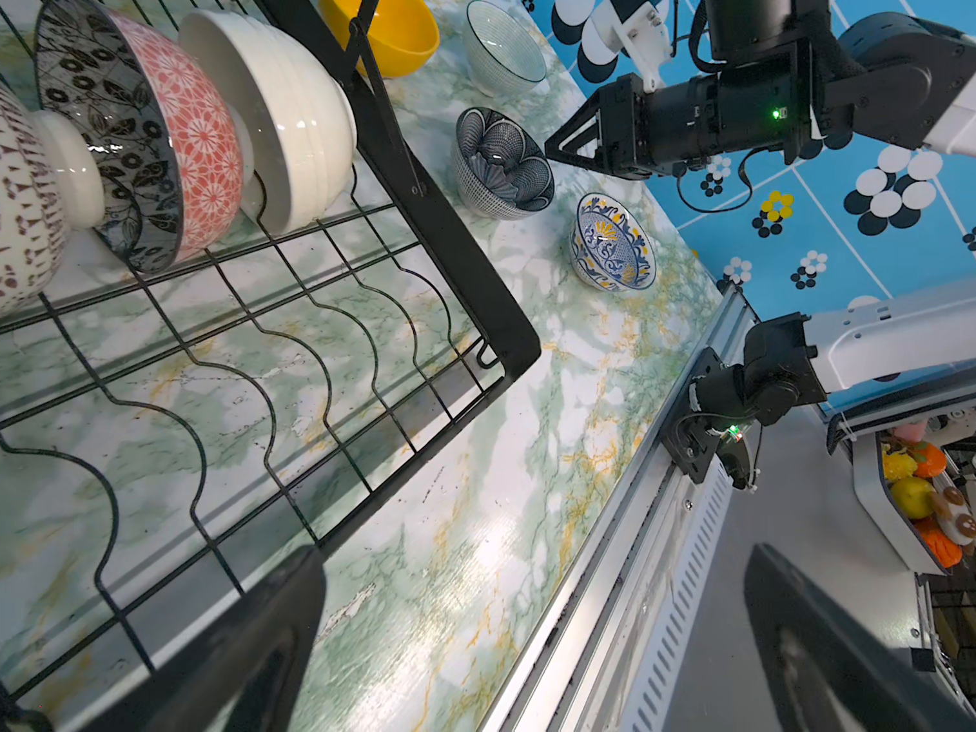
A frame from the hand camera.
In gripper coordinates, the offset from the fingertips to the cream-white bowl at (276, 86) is 128 millimeters to the left, 89 millimeters up and 187 millimeters forward.
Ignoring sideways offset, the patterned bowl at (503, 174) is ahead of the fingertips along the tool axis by 415 millimeters.
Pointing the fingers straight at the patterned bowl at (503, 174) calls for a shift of 24 millimeters to the left and 12 millimeters up.
